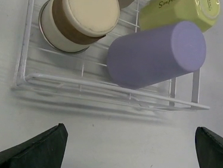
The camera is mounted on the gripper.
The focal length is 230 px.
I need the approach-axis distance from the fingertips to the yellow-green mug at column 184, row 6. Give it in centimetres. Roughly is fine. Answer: ~22 centimetres
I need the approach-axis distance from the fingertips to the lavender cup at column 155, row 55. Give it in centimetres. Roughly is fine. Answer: ~14 centimetres
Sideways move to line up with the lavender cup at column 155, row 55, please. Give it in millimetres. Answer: right: 23 millimetres
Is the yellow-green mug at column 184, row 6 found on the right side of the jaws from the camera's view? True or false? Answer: true
